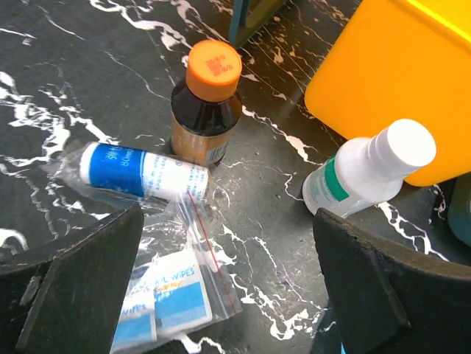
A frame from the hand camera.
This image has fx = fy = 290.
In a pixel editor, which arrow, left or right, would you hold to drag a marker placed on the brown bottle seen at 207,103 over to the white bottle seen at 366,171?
Right
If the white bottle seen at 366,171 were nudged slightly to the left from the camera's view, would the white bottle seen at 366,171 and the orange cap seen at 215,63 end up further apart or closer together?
Closer together
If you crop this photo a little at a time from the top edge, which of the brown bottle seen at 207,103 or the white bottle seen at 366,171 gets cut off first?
The brown bottle
